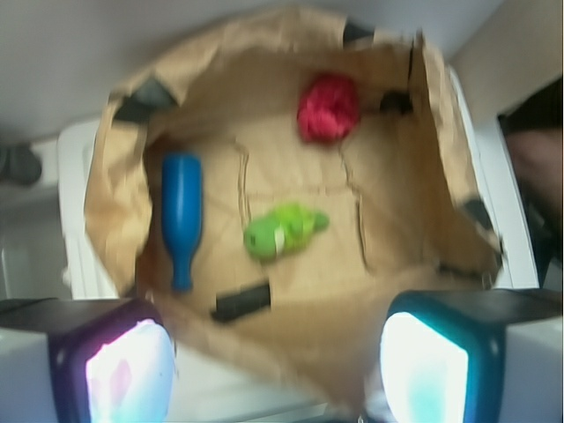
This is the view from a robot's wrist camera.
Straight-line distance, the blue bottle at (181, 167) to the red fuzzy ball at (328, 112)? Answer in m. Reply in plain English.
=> Approximately 0.134m.
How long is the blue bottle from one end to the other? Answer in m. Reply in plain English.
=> It's 0.118m long.
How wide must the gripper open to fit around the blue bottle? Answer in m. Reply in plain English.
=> 0.033m
